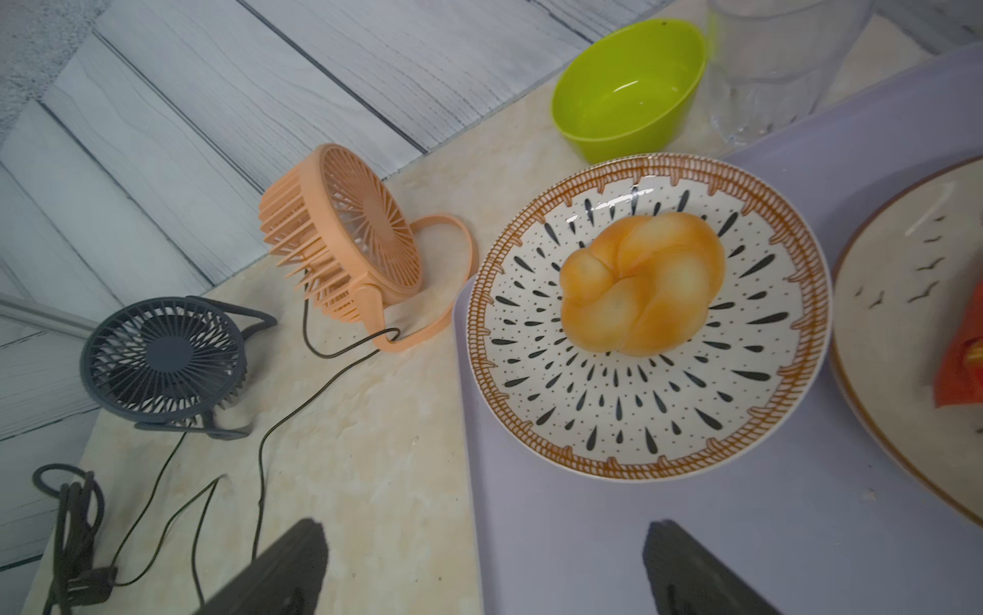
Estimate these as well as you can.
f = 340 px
Relative to my fingertips, how far to the side is the patterned plate near (619, 417)? Round it.
=> Right: 0.08 m
How far does the arm still need to advance before the fingertips are even with the patterned plate near (619, 417)? Round it.
=> 0.11 m
